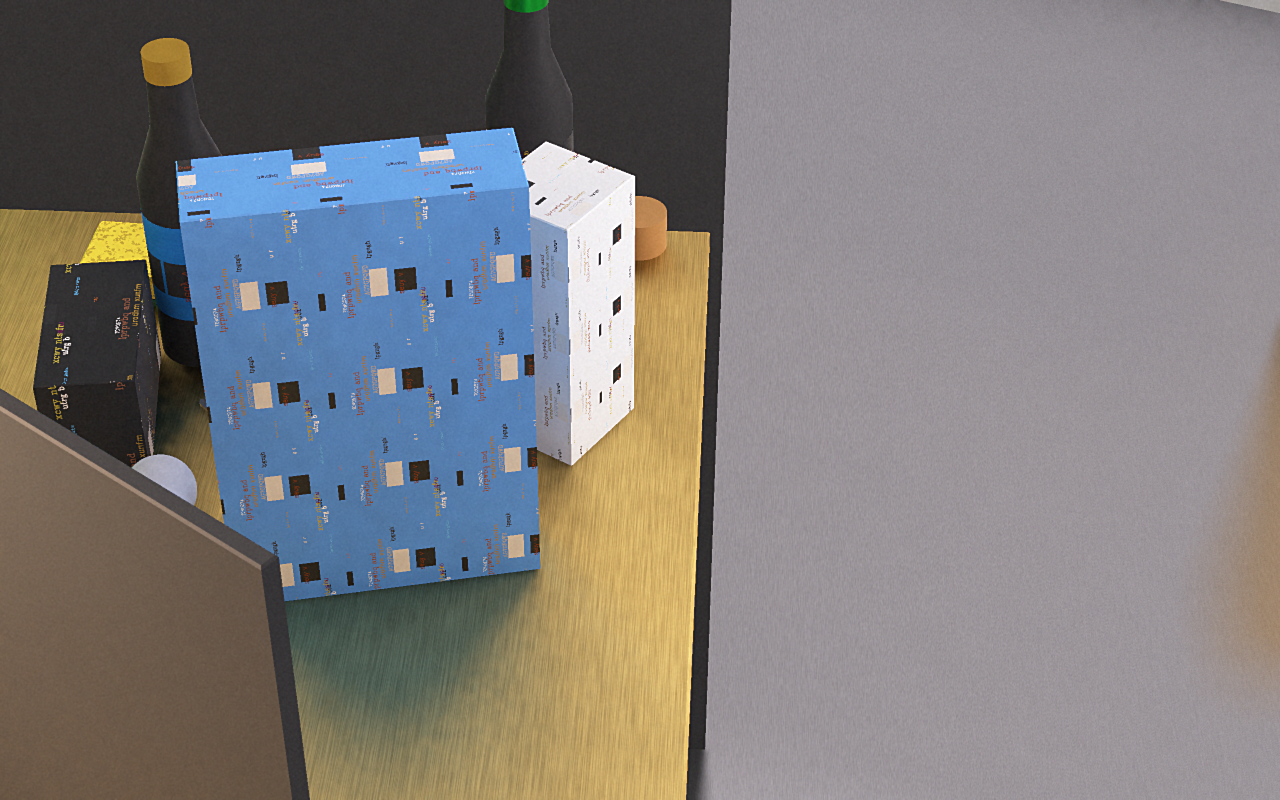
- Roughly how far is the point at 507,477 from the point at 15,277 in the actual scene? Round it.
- 0.5 m.
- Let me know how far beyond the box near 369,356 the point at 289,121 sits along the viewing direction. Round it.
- 0.8 m.
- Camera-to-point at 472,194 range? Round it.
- 1.2 m.
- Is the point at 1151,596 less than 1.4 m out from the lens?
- No.
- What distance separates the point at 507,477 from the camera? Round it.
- 1.4 m.
